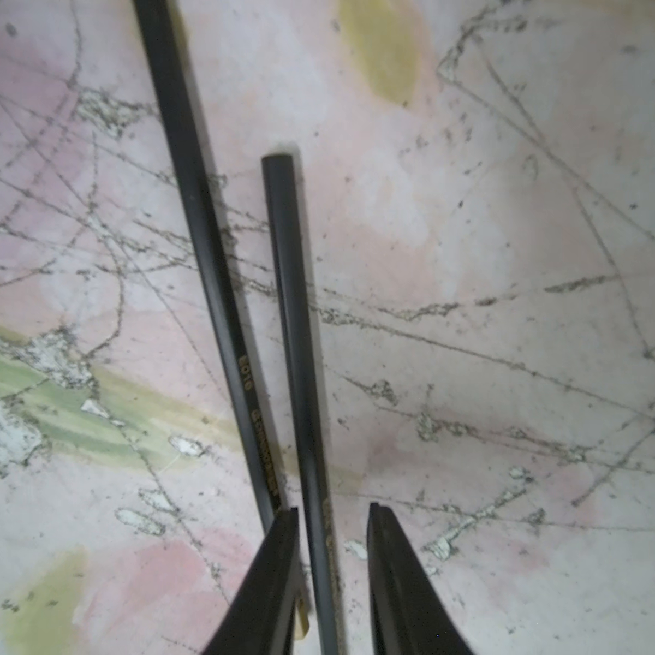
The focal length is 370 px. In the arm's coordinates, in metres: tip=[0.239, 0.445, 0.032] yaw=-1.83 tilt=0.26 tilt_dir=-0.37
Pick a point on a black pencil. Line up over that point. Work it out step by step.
Black pencil: pixel (299, 340)
Where the gripper would land: (330, 493)
Gap right in the image ≈ -0.009 m
Gap up in the image ≈ 0.044 m
Image right, in the arm's axes = (cos(yaw), sin(yaw)) = (cos(-1.83), sin(-1.83)) = (-0.256, -0.967)
Image up, in the arm's axes = (-sin(yaw), cos(yaw)) = (0.967, -0.256)
Move = gap right × image right + gap up × image up = -0.009 × (-0.256, -0.967) + 0.044 × (0.967, -0.256) = (0.045, -0.003) m
Goal = tip + move = (0.239, 0.445) + (0.045, -0.003) = (0.284, 0.442) m
Distance to move = √(0.045² + (-0.003)²) = 0.045 m
Lined up before the move (within 0.02 m)? 0.045 ≥ 0.02, so no
